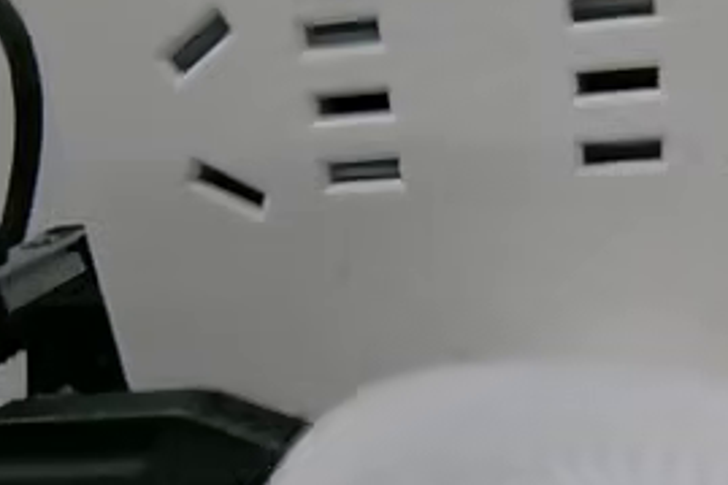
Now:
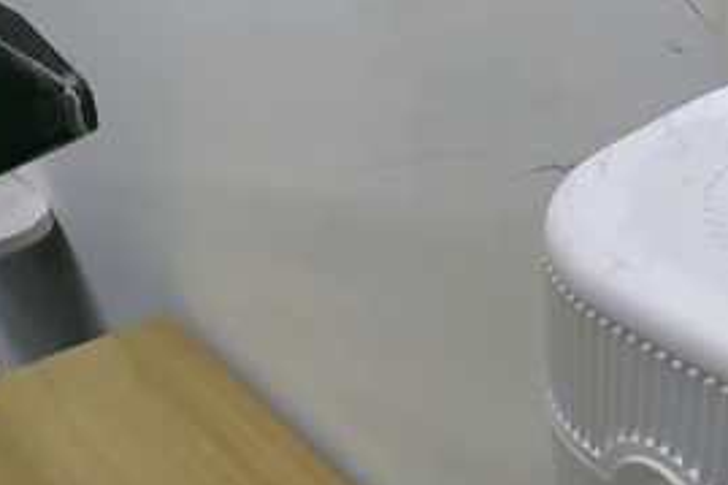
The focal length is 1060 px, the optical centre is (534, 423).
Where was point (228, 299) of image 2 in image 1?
out of view
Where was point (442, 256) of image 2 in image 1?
hidden
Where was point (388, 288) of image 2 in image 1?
out of view
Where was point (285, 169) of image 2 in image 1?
out of view
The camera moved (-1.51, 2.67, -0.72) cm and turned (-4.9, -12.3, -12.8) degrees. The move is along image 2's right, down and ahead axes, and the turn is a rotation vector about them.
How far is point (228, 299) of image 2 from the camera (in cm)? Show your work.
Match in image 1: out of view, so can't triangulate
Estimated depth: about 52.2 cm
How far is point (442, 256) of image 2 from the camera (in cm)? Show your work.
Match in image 1: hidden, so can't triangulate
Estimated depth: about 32.4 cm
